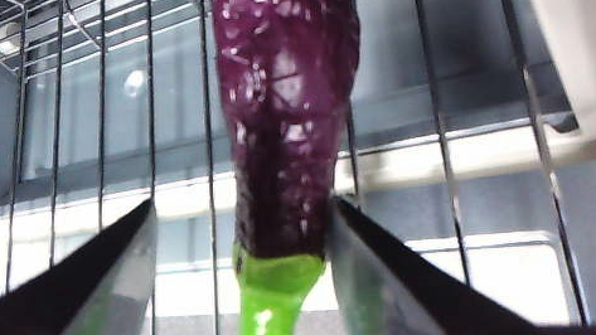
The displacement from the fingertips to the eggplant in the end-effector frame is 0.8 cm right, 4.0 cm up and 1.4 cm back.
